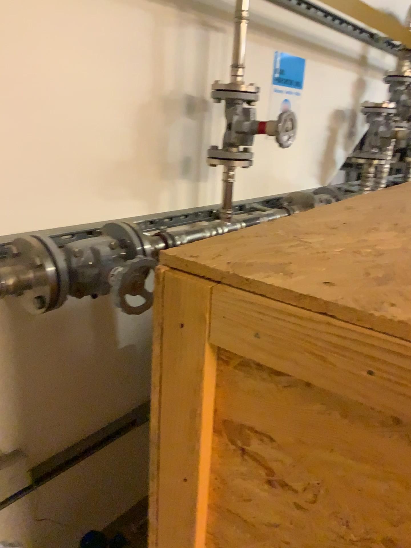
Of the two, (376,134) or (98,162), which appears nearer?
(98,162)

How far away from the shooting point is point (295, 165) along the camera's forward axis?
6.61ft

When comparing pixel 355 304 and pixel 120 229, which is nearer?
pixel 355 304

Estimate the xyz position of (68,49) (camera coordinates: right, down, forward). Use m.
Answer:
(-0.32, -0.52, 1.08)

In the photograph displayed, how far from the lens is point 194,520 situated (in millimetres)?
527

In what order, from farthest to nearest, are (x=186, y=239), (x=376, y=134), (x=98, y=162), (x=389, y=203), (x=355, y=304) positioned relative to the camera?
1. (x=376, y=134)
2. (x=186, y=239)
3. (x=98, y=162)
4. (x=389, y=203)
5. (x=355, y=304)

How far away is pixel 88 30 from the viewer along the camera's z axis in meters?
1.10

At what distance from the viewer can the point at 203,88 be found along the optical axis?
145 cm

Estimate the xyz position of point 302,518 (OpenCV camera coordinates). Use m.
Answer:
(0.10, 0.25, 0.45)

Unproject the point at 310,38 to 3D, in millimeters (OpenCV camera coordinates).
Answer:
(426, -925, 1841)

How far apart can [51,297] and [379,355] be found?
739mm

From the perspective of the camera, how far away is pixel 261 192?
6.06 feet

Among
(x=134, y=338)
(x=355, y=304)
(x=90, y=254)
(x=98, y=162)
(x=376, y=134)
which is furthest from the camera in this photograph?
(x=376, y=134)

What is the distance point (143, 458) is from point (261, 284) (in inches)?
59.4

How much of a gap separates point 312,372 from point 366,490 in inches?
4.7

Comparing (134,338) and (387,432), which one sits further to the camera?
(134,338)

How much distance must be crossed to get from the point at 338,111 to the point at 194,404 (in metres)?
2.02

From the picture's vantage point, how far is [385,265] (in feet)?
1.55

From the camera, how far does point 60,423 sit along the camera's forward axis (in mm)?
1353

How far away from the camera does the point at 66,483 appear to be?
144cm

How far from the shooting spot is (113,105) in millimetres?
1205

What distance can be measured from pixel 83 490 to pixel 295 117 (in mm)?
1659

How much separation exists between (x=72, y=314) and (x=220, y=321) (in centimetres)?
94
